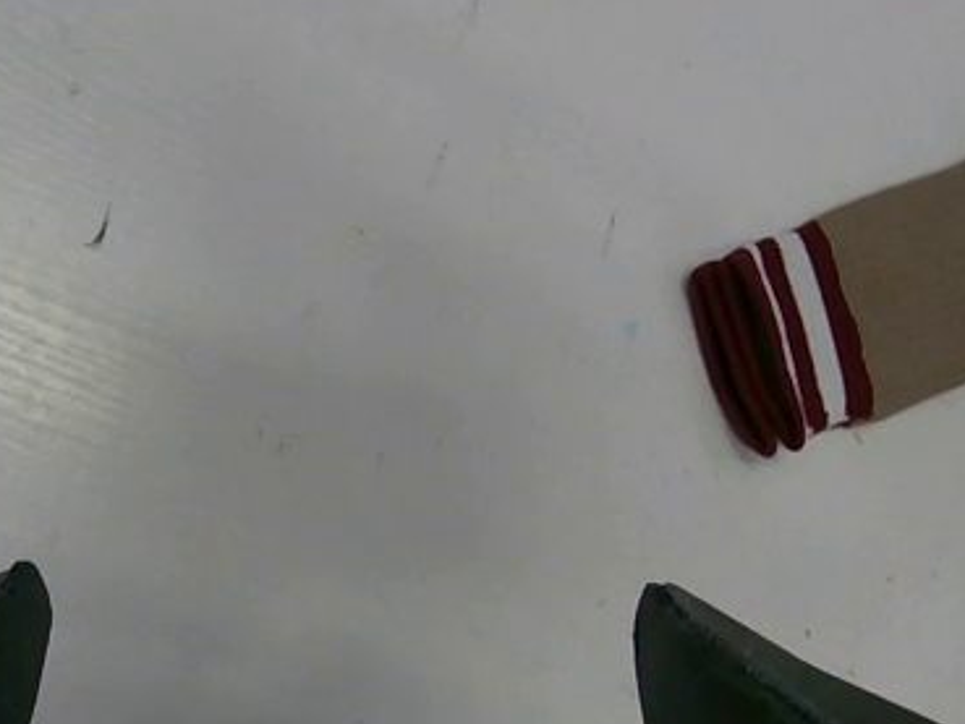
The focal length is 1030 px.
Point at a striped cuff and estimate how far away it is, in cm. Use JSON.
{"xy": [770, 309], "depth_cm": 34.5}
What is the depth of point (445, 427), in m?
0.322
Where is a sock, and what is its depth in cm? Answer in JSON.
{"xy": [955, 275], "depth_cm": 38.4}
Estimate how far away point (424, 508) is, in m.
0.320
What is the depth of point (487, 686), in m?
0.327
